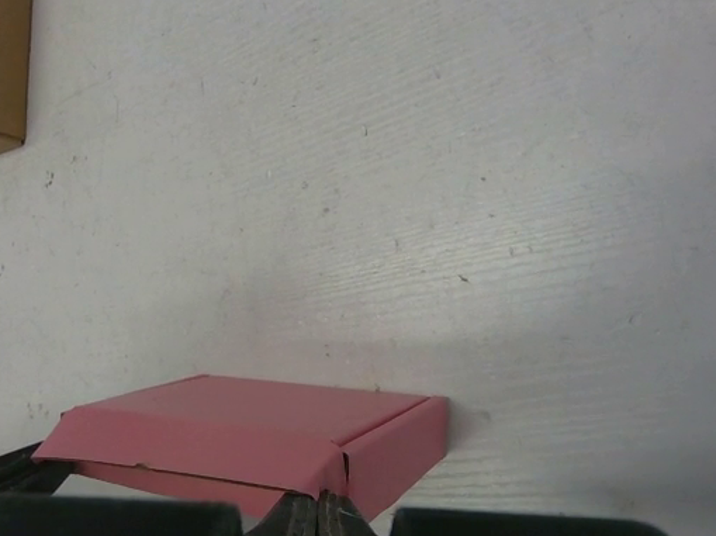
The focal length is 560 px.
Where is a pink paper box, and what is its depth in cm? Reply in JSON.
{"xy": [242, 442], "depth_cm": 16.5}
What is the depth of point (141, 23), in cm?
31.9
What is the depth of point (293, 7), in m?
0.265
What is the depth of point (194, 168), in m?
0.293
